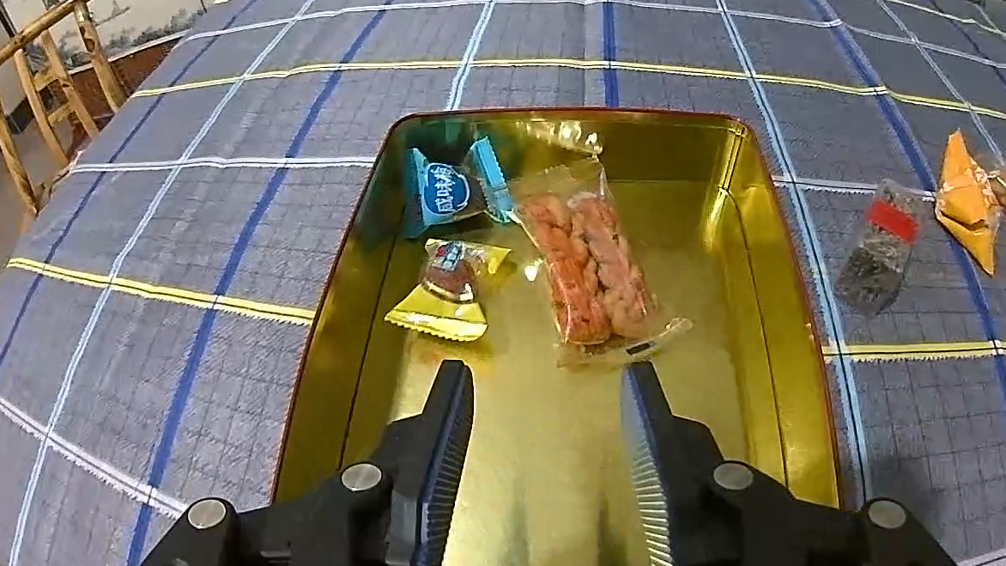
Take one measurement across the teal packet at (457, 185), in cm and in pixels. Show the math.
True span ~ 4.8 cm
Edge pixels: (407, 193), (504, 179)
Span in pixels = sqrt((504 - 407)**2 + (193 - 179)**2) = 98 px
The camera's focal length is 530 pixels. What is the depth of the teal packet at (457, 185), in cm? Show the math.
Distance = focal length * true span / span in pixels = 530 * 4.8 / 98 = 26.0 cm
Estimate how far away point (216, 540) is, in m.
0.06
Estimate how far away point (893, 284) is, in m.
0.20
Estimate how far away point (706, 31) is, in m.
0.39
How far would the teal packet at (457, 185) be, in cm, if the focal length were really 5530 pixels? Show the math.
Distance = focal length * true span / span in pixels = 5530 * 4.8 / 98 = 270.9 cm
